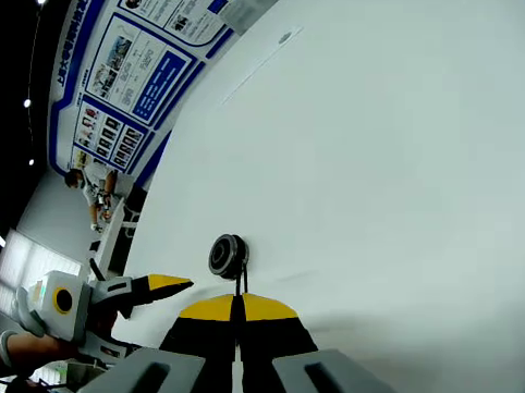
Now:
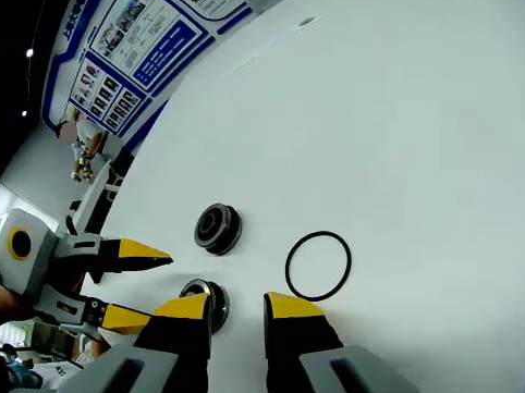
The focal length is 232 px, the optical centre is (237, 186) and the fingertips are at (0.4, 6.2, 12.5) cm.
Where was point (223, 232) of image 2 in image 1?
[232, 259]
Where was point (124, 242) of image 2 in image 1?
[152, 277]
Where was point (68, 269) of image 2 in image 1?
[103, 312]
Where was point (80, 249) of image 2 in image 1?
[113, 292]
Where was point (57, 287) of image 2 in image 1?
[99, 334]
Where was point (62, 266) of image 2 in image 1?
[98, 309]
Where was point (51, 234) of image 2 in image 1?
[86, 285]
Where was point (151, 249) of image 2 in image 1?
[175, 278]
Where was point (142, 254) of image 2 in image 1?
[167, 283]
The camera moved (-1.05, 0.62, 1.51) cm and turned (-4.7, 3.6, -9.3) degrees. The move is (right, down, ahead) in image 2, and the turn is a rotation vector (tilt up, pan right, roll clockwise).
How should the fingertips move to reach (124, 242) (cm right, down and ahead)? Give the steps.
In image 1: (152, 277)
Lens distortion: too large to triangulate
Depth: about 18.3 cm
Right of the camera: about -9.9 cm
Down from the camera: about 4.9 cm
Offset = (right, down, depth) - fingertips = (-9.9, 4.9, 18.3) - (0.4, 6.2, 12.5) = (-10.3, -1.3, 5.8) cm
If I closed now, would that point be between the fingertips? no
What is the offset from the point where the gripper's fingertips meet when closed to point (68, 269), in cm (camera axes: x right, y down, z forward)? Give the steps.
In image 1: (103, 312)
Lens distortion: too large to triangulate
Depth: about 17.0 cm
Right of the camera: about -16.5 cm
Down from the camera: about 8.1 cm
Offset = (right, down, depth) - fingertips = (-16.5, 8.1, 17.0) - (0.4, 6.2, 12.5) = (-16.9, 1.9, 4.5) cm
If I closed now, would that point be between the fingertips? no
